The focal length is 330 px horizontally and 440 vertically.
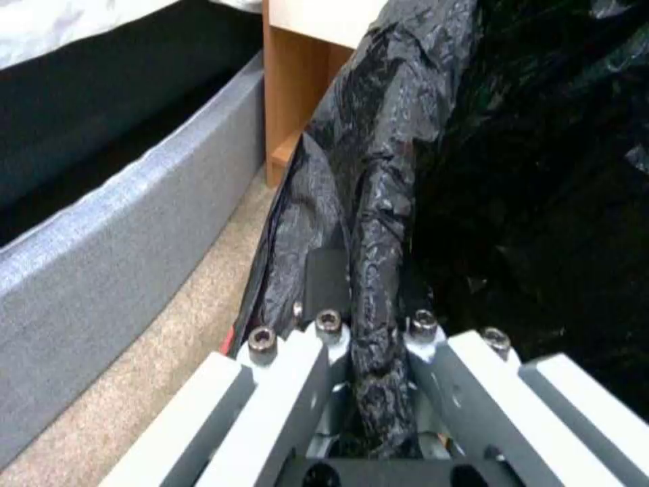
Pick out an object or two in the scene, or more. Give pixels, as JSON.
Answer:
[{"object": "black bag", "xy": [378, 223]}]

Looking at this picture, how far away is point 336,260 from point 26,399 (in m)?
0.46

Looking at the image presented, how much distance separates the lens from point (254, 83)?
0.66 m

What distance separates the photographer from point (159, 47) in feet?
1.52

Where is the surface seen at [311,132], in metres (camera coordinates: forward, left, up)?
(0.149, 0.006, 0.037)

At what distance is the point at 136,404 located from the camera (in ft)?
1.45

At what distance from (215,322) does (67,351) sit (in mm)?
189

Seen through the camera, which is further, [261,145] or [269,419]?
[261,145]

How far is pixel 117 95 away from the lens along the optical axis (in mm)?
421

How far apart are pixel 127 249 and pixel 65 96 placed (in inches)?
5.97

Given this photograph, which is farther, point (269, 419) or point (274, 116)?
point (274, 116)

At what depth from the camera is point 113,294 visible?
1.445 feet

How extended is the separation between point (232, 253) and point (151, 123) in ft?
0.71

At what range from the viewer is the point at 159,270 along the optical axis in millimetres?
504

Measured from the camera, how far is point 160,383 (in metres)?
0.46

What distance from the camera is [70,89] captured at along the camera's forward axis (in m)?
0.37

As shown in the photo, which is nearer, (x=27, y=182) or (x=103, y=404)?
(x=27, y=182)

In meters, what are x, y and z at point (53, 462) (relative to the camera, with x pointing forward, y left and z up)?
(0.395, 0.327, -0.199)
